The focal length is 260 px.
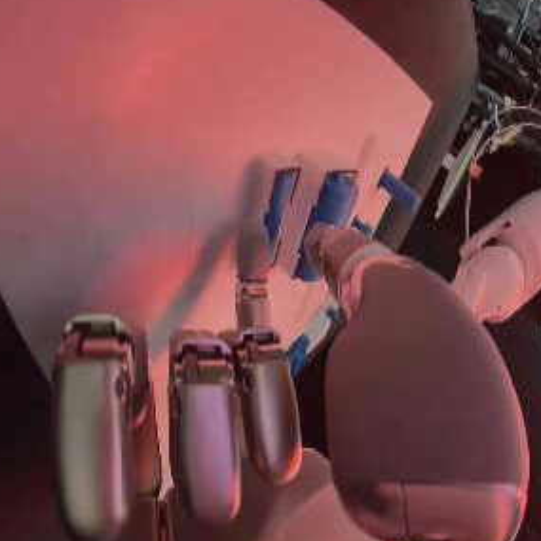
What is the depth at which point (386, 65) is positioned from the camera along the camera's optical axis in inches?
6.13

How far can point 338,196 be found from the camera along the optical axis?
0.14 meters

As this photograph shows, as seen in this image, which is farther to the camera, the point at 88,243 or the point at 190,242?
the point at 190,242

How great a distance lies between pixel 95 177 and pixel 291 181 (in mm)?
91

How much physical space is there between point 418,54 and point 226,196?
0.21 meters

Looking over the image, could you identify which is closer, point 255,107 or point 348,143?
point 255,107

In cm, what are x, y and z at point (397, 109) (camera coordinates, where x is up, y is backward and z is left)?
(12.6, -20.6, -11.6)

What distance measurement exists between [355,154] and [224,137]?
129 millimetres

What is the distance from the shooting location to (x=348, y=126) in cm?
16.4

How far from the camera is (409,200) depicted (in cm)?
23.0

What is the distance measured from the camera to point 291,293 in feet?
0.79

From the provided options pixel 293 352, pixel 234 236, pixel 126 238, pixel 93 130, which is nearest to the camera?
pixel 93 130

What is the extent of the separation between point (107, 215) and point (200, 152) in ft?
0.13

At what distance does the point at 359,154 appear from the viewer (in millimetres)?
195

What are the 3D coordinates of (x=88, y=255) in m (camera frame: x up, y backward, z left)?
(0.006, -0.082, 0.068)

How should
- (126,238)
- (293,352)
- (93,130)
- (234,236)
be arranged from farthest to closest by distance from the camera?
1. (293,352)
2. (234,236)
3. (126,238)
4. (93,130)

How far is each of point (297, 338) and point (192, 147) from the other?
0.918 feet

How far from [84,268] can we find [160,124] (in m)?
0.05

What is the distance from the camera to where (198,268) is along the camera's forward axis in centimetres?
13.2

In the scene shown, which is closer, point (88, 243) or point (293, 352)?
point (88, 243)

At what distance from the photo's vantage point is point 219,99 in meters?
0.09

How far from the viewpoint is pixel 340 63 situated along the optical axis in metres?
0.12

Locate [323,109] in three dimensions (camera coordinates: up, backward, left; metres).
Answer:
(0.077, -0.137, -0.029)
